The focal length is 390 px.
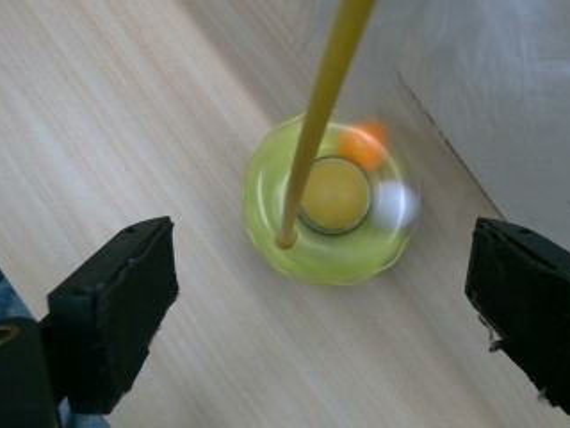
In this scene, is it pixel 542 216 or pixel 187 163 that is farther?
pixel 187 163

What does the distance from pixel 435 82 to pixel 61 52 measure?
0.733 feet

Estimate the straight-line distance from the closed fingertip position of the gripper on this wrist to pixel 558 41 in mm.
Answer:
108

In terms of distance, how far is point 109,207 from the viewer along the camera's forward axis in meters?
0.233

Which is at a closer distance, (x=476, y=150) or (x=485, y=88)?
(x=485, y=88)

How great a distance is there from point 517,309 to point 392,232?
101 mm

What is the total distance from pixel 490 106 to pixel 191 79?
168 millimetres

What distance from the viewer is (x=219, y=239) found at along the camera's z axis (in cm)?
23.2

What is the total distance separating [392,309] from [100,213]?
0.184 m

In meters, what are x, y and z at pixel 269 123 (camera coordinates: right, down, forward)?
(-0.009, -0.055, 0.237)

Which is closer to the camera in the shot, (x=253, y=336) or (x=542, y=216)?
(x=542, y=216)

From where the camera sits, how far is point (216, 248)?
0.760ft

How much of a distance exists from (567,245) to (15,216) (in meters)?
0.310

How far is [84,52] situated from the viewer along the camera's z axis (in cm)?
23.9

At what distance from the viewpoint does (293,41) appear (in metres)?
0.241

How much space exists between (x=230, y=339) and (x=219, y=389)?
0.029 metres

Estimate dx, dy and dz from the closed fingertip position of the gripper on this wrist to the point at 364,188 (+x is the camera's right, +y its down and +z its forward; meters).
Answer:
(0.027, -0.018, 0.065)

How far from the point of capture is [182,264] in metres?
0.231

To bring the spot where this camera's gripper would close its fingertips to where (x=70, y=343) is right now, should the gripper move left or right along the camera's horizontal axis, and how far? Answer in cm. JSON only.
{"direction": "left", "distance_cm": 4.6}

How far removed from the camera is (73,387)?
0.068 metres

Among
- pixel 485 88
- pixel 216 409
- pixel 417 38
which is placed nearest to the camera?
pixel 485 88

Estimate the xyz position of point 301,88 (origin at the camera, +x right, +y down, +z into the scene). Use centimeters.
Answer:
(1.0, -7.8, 23.9)

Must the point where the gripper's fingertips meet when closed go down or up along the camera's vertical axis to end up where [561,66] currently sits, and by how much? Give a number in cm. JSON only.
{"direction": "up", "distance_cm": 5.8}

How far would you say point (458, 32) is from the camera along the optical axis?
169 millimetres

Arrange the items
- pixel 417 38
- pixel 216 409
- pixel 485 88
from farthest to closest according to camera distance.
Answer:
pixel 216 409, pixel 417 38, pixel 485 88

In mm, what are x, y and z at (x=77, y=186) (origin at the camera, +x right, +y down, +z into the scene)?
(-125, -17, 233)

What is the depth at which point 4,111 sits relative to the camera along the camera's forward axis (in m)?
0.236
